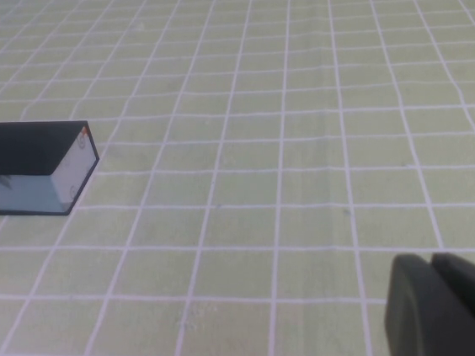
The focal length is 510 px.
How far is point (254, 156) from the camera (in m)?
0.415
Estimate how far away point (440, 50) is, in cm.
52.5
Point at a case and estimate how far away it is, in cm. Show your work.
Pixel: (22, 149)
Opposite edges: (33, 122), (33, 215)
Span in pixels = 215 - 122 = 93 px
True span ≈ 7.6 cm
Distance from the camera = focal length · true span / span in pixels = 510 · 7.6 / 93 = 41.7 cm
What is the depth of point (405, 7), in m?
0.618
